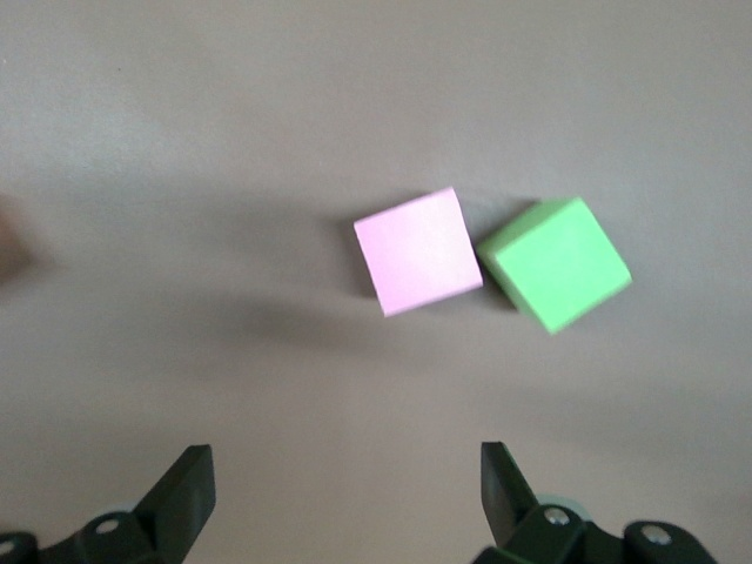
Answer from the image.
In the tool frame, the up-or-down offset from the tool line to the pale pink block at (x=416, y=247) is 6.9 centimeters up.
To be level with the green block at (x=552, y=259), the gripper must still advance 11.2 centimeters.
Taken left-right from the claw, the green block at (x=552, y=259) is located 11.5 centimeters to the right.
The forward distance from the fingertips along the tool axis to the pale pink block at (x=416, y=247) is 11.3 centimeters.
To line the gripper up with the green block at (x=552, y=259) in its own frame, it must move 6.2 centimeters up.
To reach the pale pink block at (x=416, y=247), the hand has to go right.
